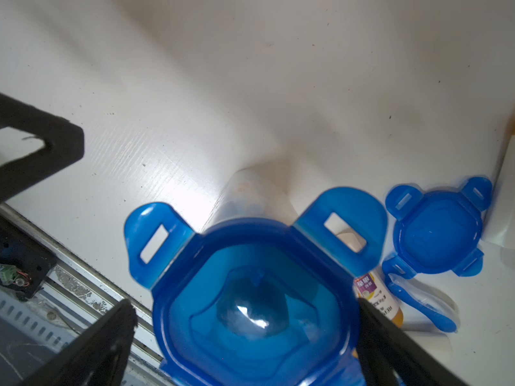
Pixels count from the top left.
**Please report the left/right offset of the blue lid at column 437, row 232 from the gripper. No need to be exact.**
Right 21 cm

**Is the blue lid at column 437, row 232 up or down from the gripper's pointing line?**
Down

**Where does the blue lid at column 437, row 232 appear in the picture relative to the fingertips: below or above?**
Above

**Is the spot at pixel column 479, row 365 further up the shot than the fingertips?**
No

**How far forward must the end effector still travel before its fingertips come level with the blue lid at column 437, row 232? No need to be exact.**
Approximately 13 cm

